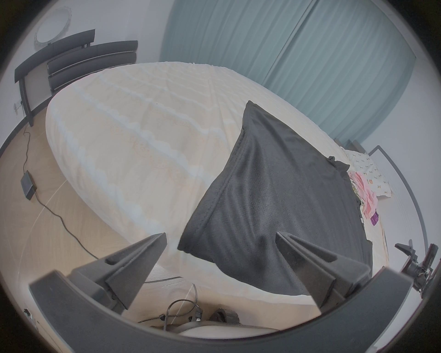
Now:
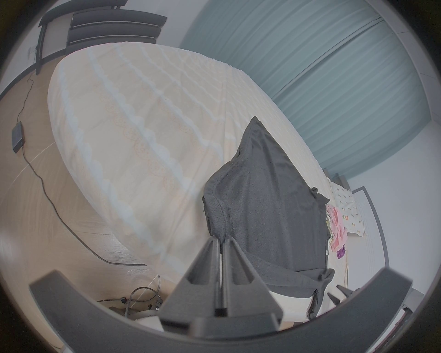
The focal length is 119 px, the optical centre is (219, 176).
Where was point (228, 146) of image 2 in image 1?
[229, 130]
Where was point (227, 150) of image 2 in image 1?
[229, 133]
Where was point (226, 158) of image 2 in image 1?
[230, 140]
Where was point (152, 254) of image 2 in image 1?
[171, 254]
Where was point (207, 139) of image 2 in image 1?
[207, 128]
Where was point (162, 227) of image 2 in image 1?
[176, 219]
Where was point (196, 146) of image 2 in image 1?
[196, 136]
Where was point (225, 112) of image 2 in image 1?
[217, 102]
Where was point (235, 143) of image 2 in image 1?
[236, 126]
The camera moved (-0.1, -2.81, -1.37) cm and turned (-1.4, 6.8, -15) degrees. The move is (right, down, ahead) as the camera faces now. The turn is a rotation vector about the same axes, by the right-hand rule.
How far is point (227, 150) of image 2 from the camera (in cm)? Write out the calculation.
Match in image 1: (229, 133)
Lens distortion: small
With the camera's turn undone = (229, 133) rotated by (1.4, -6.8, 15) degrees = (226, 132)
Disparity in y = 132 - 150 = -18 px
Pixels from centre = 132 - 176 = -44 px
Depth = (focal length * move down - pixels from centre * move ahead) / disparity = (119 * (-2.81) - (-44) * (-1.37)) / (-18) = (-334.39 - 60.28) / (-18) = -394.67 / (-18) = 21.9 cm
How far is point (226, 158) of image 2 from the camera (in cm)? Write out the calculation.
Match in image 1: (230, 140)
Lens distortion: small
With the camera's turn undone = (230, 140) rotated by (1.4, -6.8, 15) degrees = (225, 139)
Disparity in y = 139 - 158 = -19 px
Pixels from centre = 139 - 176 = -37 px
Depth = (focal length * move down - pixels from centre * move ahead) / disparity = (119 * (-2.81) - (-37) * (-1.37)) / (-19) = (-334.39 - 50.69) / (-19) = -385.08 / (-19) = 20.3 cm
